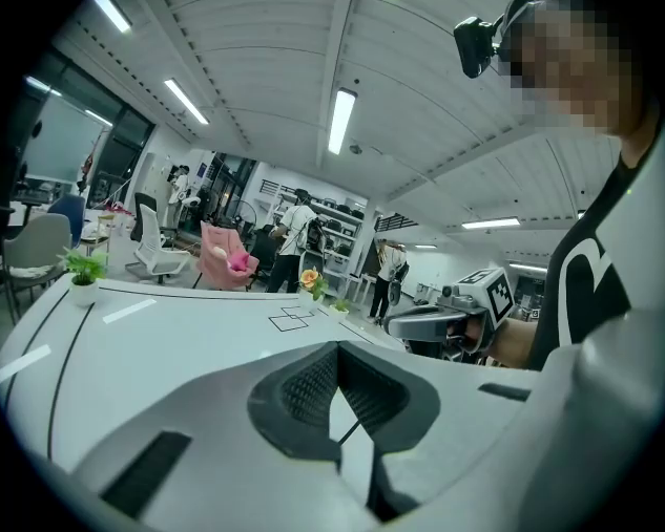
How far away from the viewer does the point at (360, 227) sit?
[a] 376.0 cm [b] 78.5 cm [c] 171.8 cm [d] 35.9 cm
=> [a]
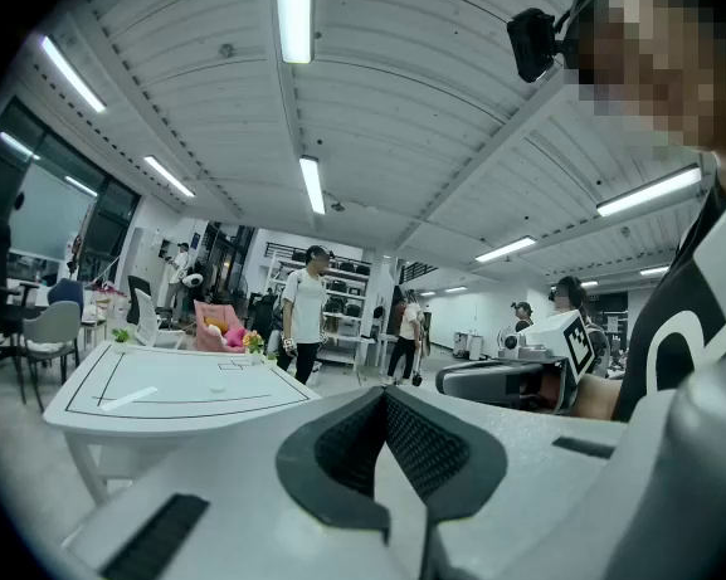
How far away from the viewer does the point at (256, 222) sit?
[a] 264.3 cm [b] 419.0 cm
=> [b]
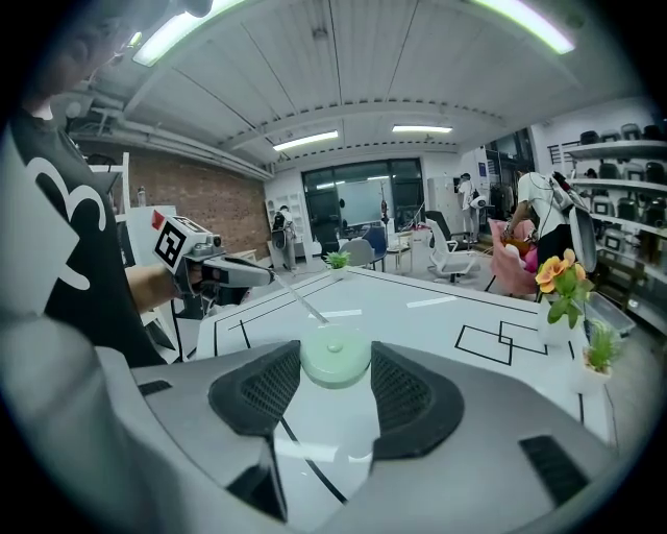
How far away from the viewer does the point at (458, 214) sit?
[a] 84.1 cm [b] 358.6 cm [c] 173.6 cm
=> [b]
